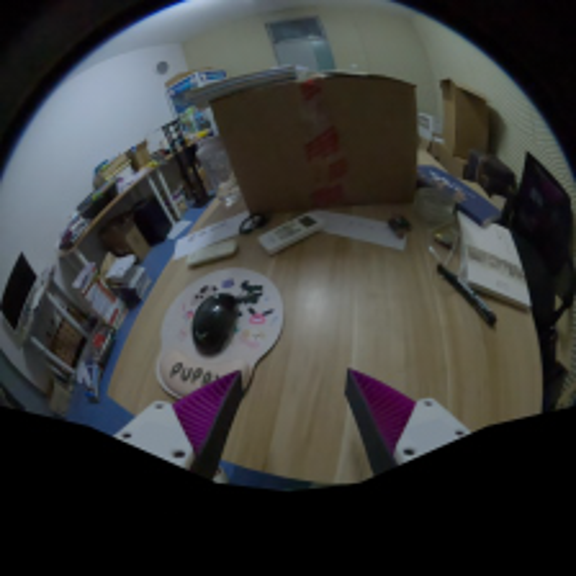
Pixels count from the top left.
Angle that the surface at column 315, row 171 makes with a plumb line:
1°
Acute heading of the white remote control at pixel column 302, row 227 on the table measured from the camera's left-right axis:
27°
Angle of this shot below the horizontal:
49°
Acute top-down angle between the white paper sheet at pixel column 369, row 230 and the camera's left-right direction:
32°
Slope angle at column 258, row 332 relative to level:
1°
